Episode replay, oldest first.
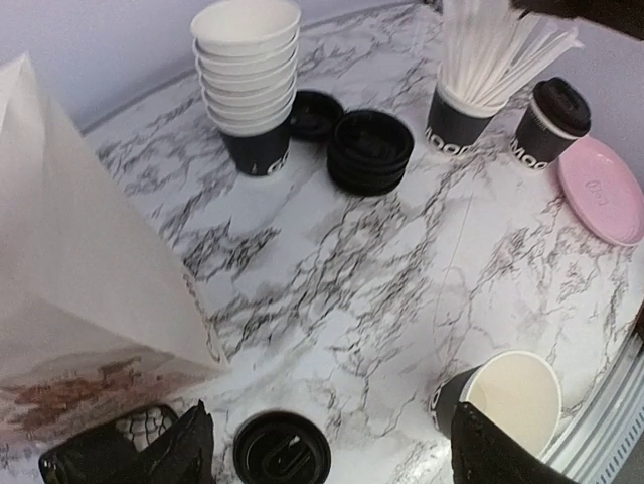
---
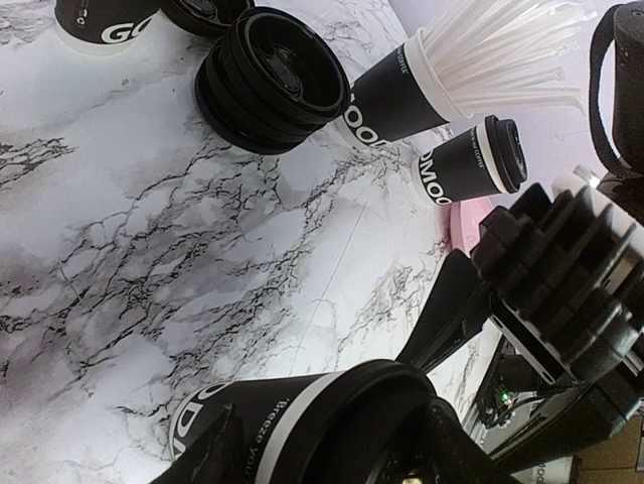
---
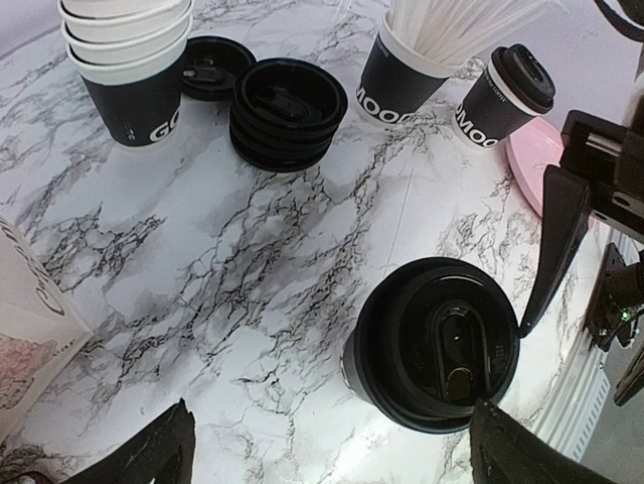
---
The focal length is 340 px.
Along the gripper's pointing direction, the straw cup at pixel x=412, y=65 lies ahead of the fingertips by 231 mm.
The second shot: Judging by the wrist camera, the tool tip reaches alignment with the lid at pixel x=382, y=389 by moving up.
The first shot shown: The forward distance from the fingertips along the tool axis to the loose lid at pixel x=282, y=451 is 103 mm.
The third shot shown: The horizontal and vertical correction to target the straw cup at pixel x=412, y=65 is 70 mm to the right and 121 mm up.
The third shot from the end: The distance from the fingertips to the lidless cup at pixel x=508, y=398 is 221 mm.
